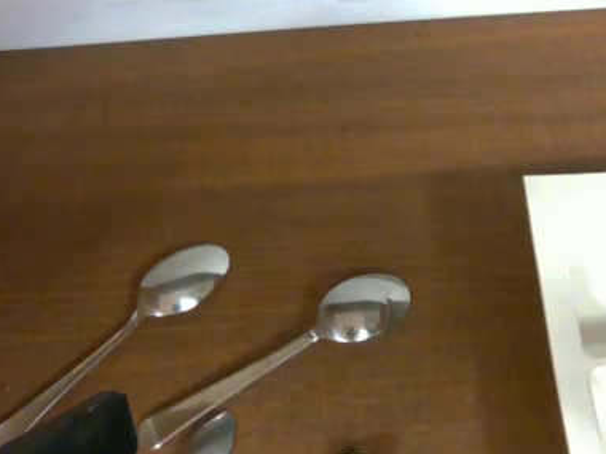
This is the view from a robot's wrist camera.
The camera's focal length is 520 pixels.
[request] State how much farther from the camera point 247,35 is than point 509,282.
[reply] 12.3cm
[request] Depth estimate for point 527,115, please.
[reply] 38.4cm
[request] Find the distance between point 389,320 and the camera.
[reply] 33.1cm
[request] How far back from the lens is point 410,242?
[reply] 35.4cm
[request] Guess how far point 58,179 is from the lens.
[reply] 41.7cm
[request] Checking: how far is point 31,109 from my camera right now?
[reply] 45.0cm
[request] distance from point 527,115 to point 31,109?
[reply] 39.4cm
[request] For the log: distance between point 389,320 and point 247,35?
[reply] 27.5cm
